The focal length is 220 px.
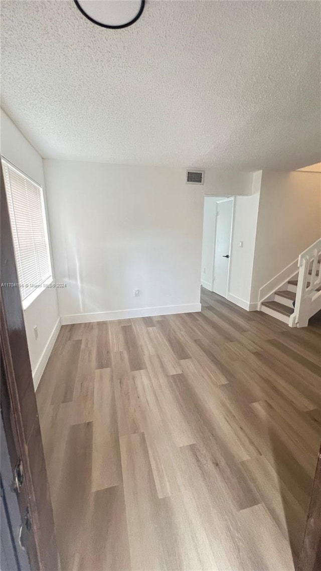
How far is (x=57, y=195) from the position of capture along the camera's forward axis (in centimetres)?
320

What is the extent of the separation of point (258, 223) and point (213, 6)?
3.26 meters

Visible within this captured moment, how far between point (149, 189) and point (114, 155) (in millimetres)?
758

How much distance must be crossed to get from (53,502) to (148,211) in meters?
3.35

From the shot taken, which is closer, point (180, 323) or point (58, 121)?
point (58, 121)

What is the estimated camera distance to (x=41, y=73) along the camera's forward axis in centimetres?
135

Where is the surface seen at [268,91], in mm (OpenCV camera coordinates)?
(745, -1340, 1534)

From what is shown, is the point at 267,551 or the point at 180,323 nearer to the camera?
the point at 267,551

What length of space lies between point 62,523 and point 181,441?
809mm

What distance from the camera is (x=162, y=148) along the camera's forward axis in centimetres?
263

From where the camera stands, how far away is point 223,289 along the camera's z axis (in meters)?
5.01

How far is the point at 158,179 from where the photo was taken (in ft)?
11.5

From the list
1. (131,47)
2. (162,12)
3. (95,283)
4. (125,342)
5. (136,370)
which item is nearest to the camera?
(162,12)

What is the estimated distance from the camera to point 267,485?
1342 millimetres

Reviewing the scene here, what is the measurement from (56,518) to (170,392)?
3.82 ft

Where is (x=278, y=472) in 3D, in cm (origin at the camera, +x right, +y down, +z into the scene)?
(75, 119, 142)

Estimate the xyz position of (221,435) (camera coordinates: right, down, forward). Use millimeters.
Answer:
(454, 1119, 1658)

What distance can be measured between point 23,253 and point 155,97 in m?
1.76

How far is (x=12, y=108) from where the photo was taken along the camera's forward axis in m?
1.75

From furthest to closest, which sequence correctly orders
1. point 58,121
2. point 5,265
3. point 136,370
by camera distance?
point 136,370, point 58,121, point 5,265

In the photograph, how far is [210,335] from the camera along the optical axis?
3.25 metres

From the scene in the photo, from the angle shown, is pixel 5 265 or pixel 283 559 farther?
pixel 283 559

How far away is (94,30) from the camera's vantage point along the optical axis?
1.07 metres
